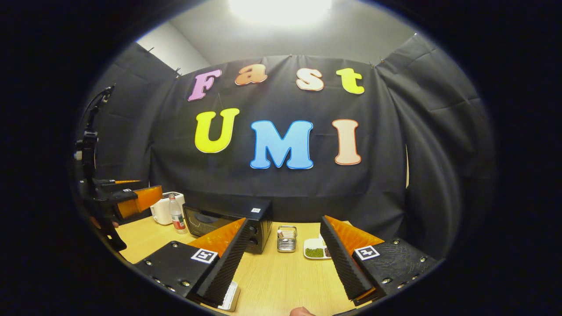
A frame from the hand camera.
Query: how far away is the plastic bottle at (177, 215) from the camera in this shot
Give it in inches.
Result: 17.0 in
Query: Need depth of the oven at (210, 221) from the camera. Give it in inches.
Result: 16.1 in
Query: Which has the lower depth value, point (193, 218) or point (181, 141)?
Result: point (193, 218)
